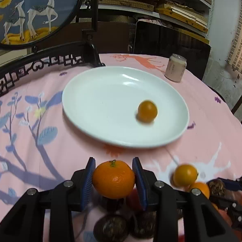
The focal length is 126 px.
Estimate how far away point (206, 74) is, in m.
1.19
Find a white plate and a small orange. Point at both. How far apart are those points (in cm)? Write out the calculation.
White plate: at (92, 104), depth: about 24.8 cm
Small orange: at (147, 111), depth: about 21.2 cm
Difference across the image: about 10.2 cm
Depth difference = 24.8 - 21.2 = 3.6 cm
Total distance = sqrt(difference across the image^2 + depth difference^2) = sqrt(10.2^2 + 3.6^2) = 10.8 cm
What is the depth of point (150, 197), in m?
0.07
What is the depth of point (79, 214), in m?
0.12
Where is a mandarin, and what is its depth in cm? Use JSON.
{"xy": [113, 179], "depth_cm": 9.6}
